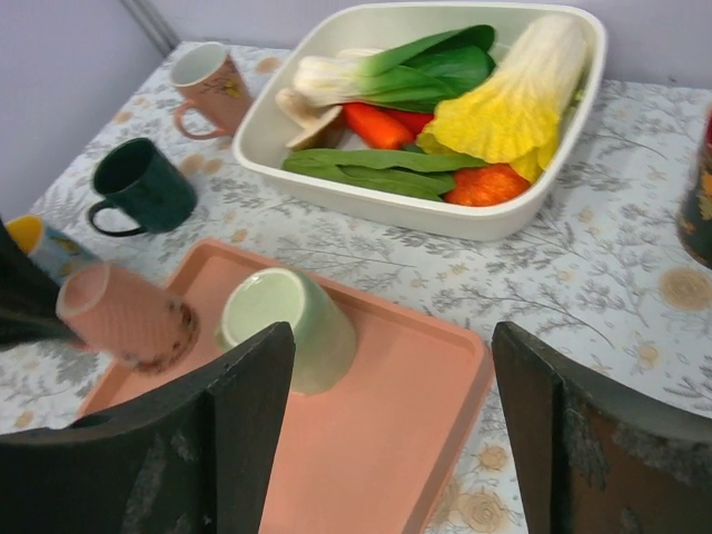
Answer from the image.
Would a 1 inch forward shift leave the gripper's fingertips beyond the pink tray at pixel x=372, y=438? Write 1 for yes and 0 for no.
0

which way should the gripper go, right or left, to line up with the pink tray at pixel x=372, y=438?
Left

